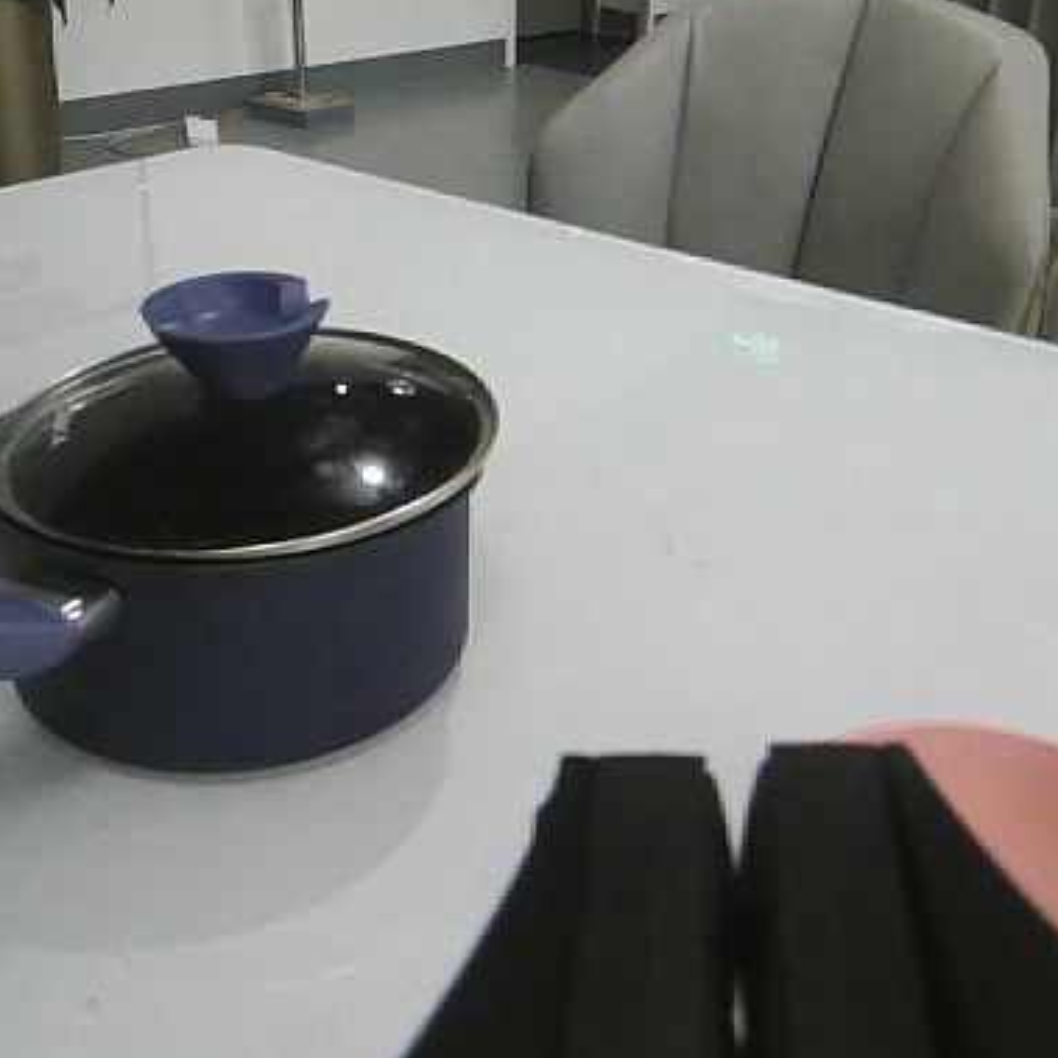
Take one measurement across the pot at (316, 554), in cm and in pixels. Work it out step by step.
Actual size: about 16.5 cm
Edges: (116, 761), (208, 278)
Size in the image = sqrt((208 - 116)^2 + (761 - 278)^2) = 492 px
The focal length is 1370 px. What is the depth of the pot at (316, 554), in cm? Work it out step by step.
Distance from the camera = focal length * actual size / size in the image = 1370 * 16.5 / 492 = 45.9 cm
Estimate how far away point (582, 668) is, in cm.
53.1
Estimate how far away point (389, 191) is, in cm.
110.4
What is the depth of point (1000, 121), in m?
1.14
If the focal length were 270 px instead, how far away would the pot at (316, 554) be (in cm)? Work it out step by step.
Distance from the camera = focal length * actual size / size in the image = 270 * 16.5 / 492 = 9.1 cm
